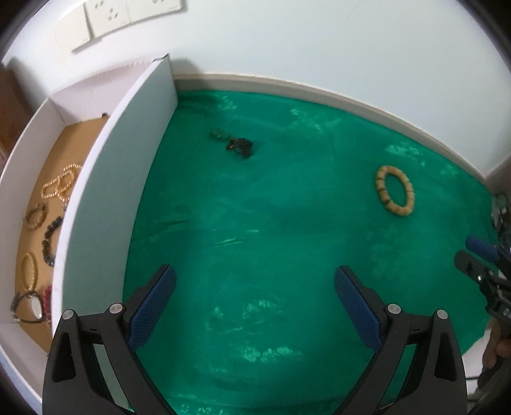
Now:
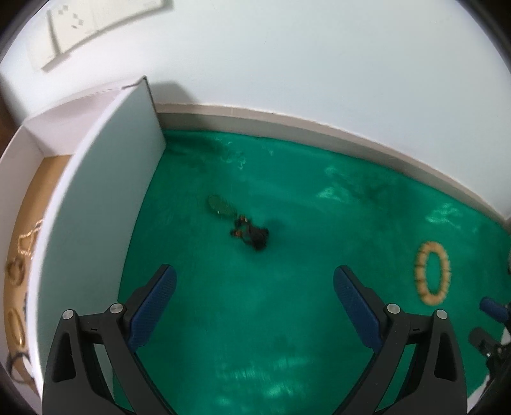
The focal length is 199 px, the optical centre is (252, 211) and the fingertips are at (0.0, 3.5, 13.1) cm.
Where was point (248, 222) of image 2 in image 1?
[239, 139]
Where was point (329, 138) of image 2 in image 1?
[295, 90]
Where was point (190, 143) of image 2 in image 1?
[196, 99]
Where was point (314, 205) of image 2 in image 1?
[286, 132]
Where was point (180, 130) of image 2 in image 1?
[189, 91]
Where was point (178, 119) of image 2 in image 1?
[187, 83]
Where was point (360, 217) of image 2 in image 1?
[322, 141]
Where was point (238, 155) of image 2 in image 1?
[231, 104]
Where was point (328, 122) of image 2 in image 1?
[296, 80]
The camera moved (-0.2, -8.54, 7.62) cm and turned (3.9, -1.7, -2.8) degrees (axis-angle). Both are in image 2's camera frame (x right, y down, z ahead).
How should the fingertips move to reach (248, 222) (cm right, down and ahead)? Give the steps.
Match in image 1: (239, 139)
Lens distortion: too large to triangulate
Estimated depth ≈ 17.9 cm
Right of the camera = (x - centre x) × depth / focal length = (248 - 252) × 17.9 / 199 = -0.4 cm
Down from the camera = (y - centre y) × depth / focal length = (222 - 211) × 17.9 / 199 = 1.0 cm
From the fingertips = (right, down, depth) - fingertips = (-0.4, 1.0, 17.9) - (0.0, 3.5, 13.1) = (-0.4, -2.5, 4.8) cm
Between the fingers? no
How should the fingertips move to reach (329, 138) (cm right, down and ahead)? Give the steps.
Match in image 1: (295, 90)
Lens distortion: too large to triangulate
Estimated depth ≈ 19.1 cm
Right of the camera ≈ 8.2 cm
Down from the camera ≈ -7.8 cm
From the fingertips = (right, down, depth) - fingertips = (8.2, -7.8, 19.1) - (0.0, 3.5, 13.1) = (8.2, -11.3, 6.0) cm
Between the fingers? no
